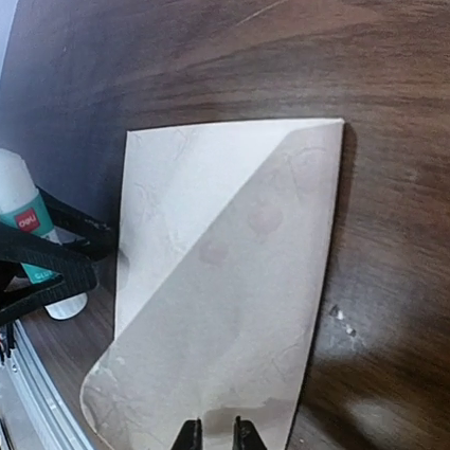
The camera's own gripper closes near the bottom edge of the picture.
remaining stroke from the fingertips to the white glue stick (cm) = 7
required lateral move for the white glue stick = left
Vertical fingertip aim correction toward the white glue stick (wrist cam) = up
